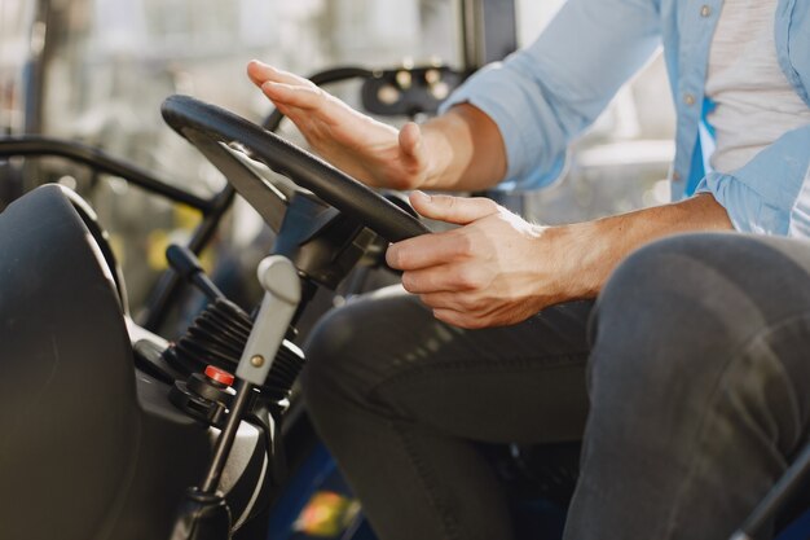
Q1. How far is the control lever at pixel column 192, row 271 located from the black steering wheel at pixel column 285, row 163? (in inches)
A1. roughly 15.9 in

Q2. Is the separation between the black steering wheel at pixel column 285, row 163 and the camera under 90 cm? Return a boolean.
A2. false

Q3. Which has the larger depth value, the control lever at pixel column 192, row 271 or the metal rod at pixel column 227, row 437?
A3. the control lever

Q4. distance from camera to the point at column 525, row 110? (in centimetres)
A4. roughly 214.7 cm

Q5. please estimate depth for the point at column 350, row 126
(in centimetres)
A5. roughly 188.6 cm

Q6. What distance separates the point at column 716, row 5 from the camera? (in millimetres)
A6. roughly 1875 mm

